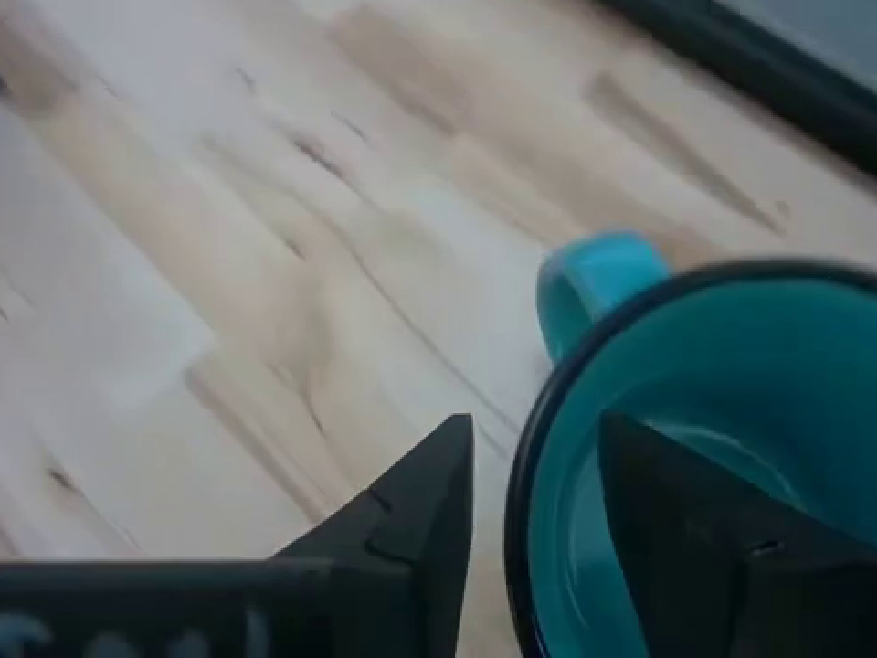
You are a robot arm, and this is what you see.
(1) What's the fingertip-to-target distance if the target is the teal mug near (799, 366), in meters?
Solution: 0.07 meters
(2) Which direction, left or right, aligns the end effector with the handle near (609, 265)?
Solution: Right
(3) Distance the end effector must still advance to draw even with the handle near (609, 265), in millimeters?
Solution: 47 millimeters
